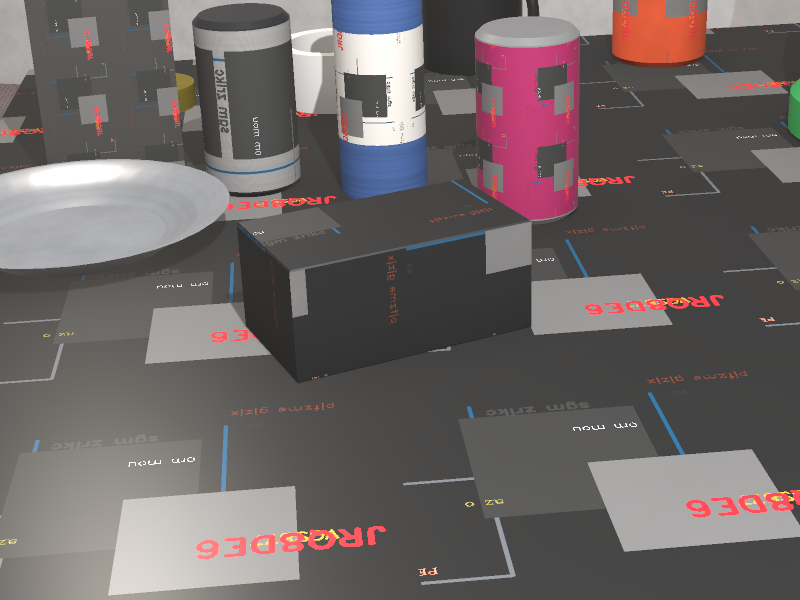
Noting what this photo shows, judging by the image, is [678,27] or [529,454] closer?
[529,454]

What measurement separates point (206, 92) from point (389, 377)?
0.322m

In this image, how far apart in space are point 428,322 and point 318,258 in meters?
0.073

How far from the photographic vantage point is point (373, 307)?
0.739 meters

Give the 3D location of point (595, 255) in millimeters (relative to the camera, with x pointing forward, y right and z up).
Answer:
(877, 119, 27)

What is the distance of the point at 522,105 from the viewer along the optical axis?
892 mm

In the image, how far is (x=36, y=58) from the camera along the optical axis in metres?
0.996

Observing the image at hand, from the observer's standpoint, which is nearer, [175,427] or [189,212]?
[175,427]

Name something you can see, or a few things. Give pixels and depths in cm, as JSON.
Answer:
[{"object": "box", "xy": [385, 277], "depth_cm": 73.5}]

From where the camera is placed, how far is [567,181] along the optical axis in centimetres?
92.3

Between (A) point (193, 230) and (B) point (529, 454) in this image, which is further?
(A) point (193, 230)

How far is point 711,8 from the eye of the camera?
383.0 cm

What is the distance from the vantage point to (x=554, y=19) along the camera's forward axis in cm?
92.1

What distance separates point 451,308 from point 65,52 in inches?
15.52

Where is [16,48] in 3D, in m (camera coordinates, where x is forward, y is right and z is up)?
(4.438, -1.181, 0.775)

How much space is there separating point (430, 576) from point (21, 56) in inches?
162.75

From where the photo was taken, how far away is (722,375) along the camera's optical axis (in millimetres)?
726

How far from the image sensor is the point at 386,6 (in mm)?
925
